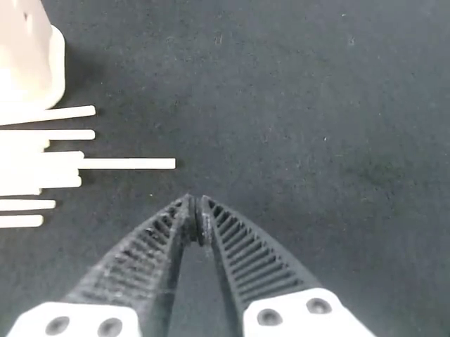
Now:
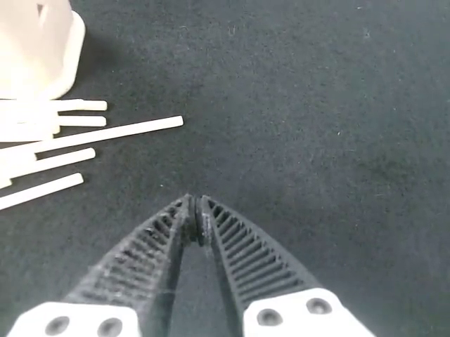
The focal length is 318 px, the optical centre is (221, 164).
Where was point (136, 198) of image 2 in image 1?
[125, 208]
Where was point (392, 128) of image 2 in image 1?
[378, 132]
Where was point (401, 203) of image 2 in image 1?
[387, 206]
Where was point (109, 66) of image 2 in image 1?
[97, 78]
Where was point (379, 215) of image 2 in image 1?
[366, 219]
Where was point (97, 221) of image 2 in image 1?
[87, 232]
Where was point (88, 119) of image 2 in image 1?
[78, 132]
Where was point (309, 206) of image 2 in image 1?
[298, 212]
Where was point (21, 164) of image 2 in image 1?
[11, 177]
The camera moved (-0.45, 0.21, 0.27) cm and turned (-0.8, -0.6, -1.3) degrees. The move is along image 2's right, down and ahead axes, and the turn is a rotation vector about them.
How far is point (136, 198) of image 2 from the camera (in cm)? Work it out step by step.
Match in image 1: (125, 208)
Lens distortion: small
With the camera's turn undone = (125, 208) rotated by (0.8, 0.6, 1.3) degrees = (128, 201)
Disparity in x = 128 − 136 = -8 px, too small to triangulate
Depth by eye ≈ 17.3 cm
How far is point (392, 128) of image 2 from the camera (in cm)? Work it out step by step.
Match in image 1: (378, 132)
Lens distortion: small
With the camera's turn undone = (378, 132) rotated by (0.8, 0.6, 1.3) degrees = (383, 131)
Disparity in x = 383 − 392 = -9 px, too small to triangulate
Depth by eye ≈ 20.7 cm
